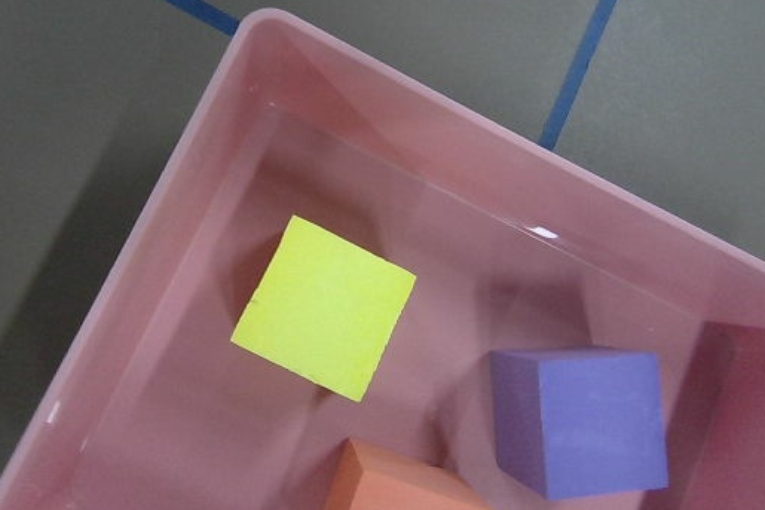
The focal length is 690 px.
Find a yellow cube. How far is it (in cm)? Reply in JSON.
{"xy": [323, 311], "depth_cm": 29.9}
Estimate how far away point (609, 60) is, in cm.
40.6
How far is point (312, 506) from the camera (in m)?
0.35
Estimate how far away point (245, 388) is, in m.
0.35
